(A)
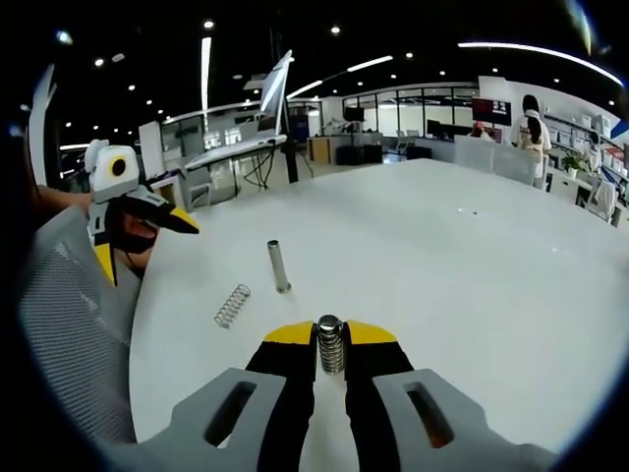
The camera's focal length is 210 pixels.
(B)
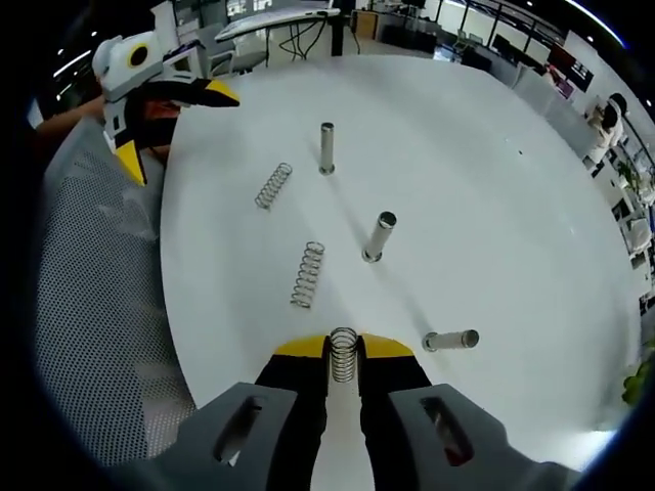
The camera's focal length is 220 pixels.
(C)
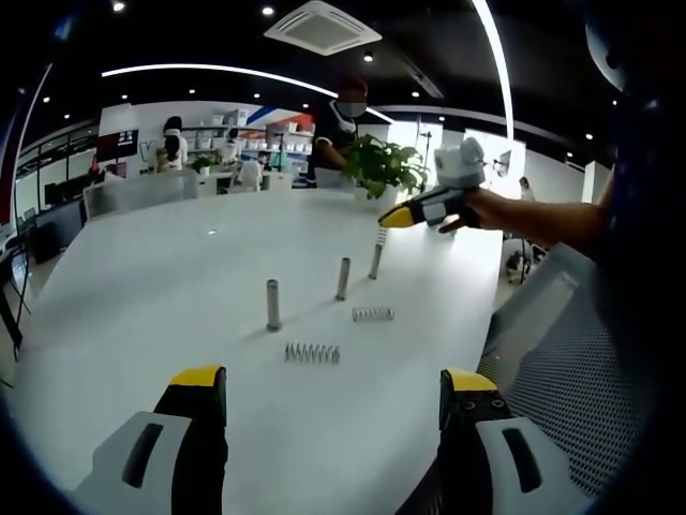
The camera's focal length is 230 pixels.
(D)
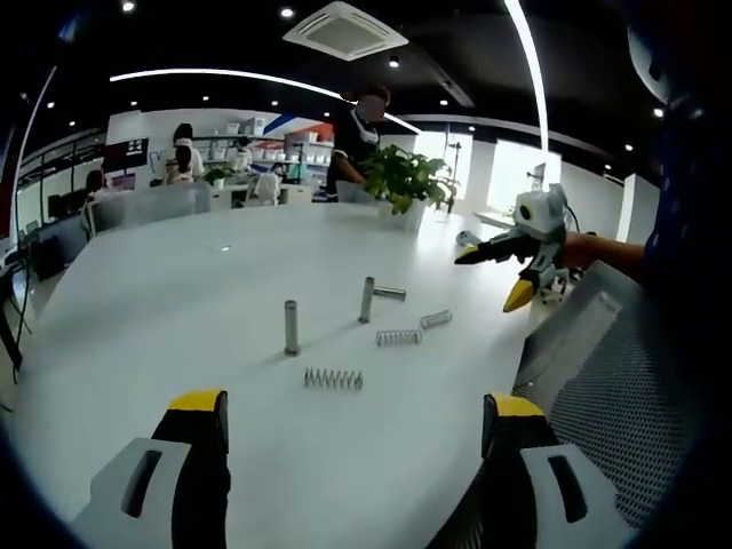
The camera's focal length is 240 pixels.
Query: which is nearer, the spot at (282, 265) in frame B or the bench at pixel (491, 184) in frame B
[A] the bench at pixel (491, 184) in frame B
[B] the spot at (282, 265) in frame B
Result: [B]
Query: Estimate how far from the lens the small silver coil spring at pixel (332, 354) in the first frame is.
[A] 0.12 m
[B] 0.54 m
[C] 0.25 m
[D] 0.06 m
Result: [A]
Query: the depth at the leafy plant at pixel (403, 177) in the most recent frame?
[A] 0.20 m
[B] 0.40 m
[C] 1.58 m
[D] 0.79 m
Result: [D]
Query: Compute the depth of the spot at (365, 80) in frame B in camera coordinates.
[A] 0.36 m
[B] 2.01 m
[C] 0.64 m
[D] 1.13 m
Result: [A]
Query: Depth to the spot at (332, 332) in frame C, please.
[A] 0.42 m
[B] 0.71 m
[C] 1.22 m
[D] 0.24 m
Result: [D]
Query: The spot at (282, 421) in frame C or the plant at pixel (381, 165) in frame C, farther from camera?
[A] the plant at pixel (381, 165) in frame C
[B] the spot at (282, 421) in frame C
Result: [A]
